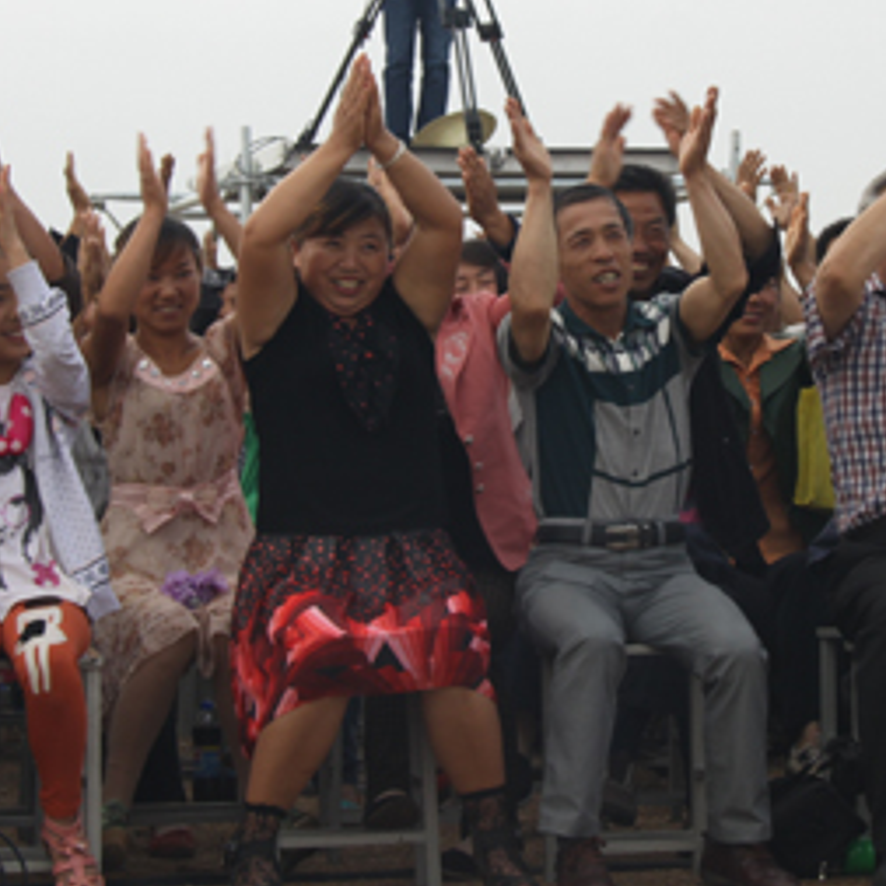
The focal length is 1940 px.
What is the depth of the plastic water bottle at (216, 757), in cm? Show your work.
Opposite edges: (209, 700), (208, 802)
Physical size: about 28.6 cm
Size in the image = sqrt((209 - 208)^2 + (802 - 700)^2) = 102 px
Depth = focal length * physical size / size in the image = 1940 * 28.6 / 102 = 544.0 cm
